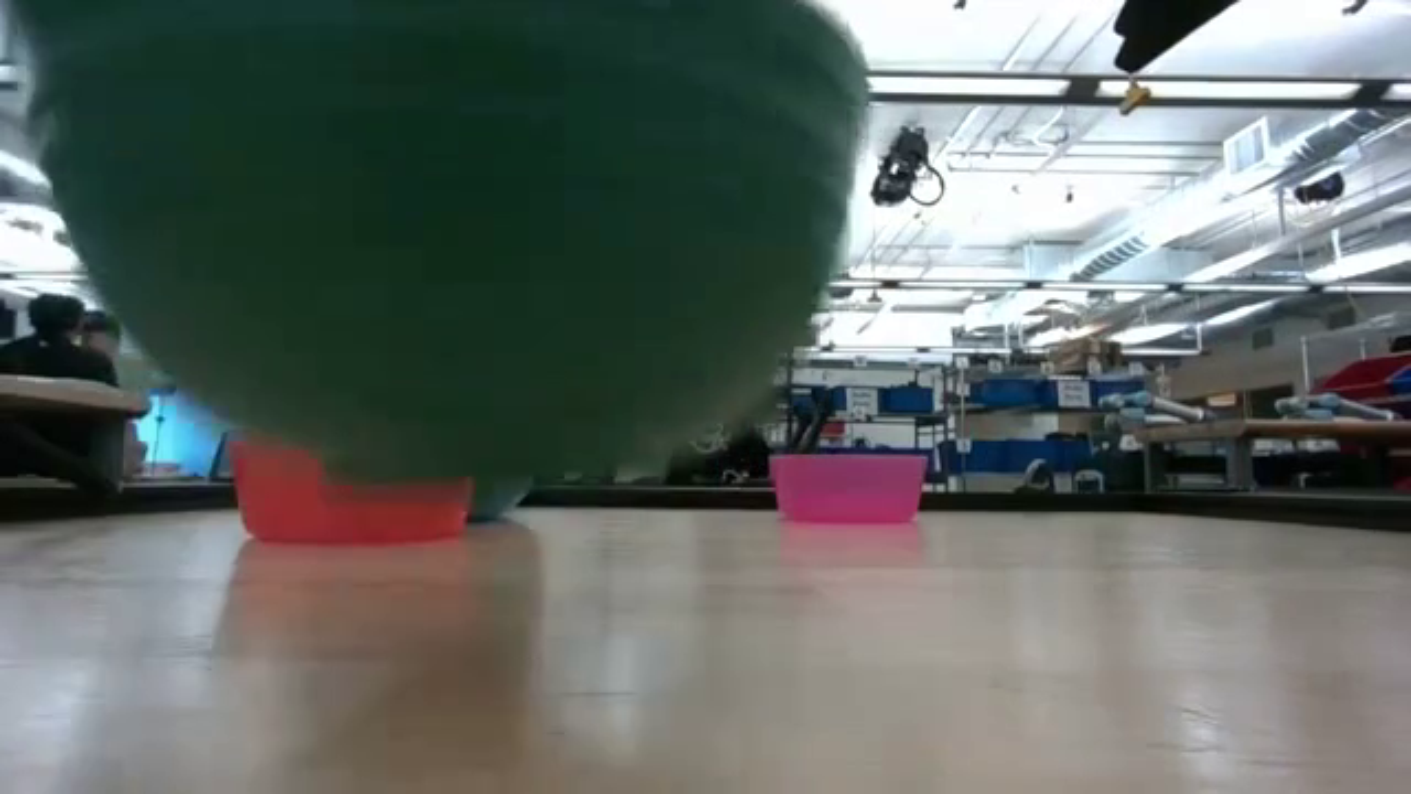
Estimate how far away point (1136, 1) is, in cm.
29.7
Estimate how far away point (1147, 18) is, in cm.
29.6
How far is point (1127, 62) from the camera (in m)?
0.335
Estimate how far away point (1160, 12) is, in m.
0.293
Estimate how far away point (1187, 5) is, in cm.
32.5
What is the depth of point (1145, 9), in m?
0.296
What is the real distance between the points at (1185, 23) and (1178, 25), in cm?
0.3
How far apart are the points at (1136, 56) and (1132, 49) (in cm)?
0.4
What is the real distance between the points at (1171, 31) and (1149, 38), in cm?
0.9
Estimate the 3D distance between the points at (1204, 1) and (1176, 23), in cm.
1.3
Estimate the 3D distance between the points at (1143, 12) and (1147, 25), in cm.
0.6
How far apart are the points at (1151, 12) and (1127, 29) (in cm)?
1.0
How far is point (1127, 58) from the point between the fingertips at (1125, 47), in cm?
1.8
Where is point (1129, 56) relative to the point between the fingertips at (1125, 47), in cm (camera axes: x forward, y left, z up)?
1.4, -1.0, 0.3
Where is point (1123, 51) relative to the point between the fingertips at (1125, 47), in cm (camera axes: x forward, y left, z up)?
1.5, -0.8, 0.5
